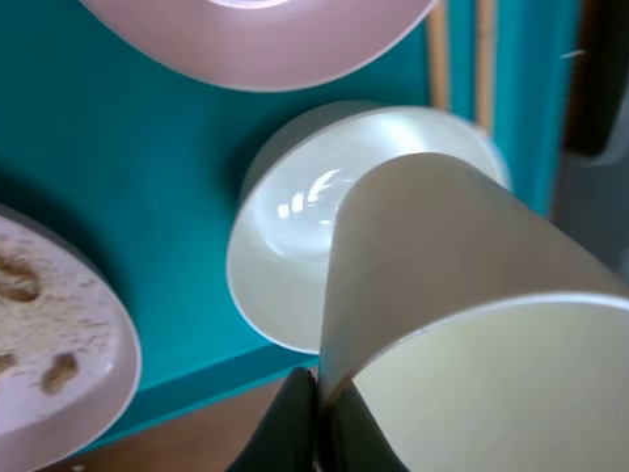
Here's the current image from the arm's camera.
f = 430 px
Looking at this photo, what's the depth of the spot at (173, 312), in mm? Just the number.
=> 224
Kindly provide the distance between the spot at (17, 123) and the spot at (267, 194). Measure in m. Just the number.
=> 0.097
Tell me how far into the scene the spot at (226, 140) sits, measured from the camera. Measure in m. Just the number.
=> 0.178
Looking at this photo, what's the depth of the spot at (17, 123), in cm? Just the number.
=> 15.4
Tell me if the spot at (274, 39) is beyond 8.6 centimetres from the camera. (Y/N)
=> Y
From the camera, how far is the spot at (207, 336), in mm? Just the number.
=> 241
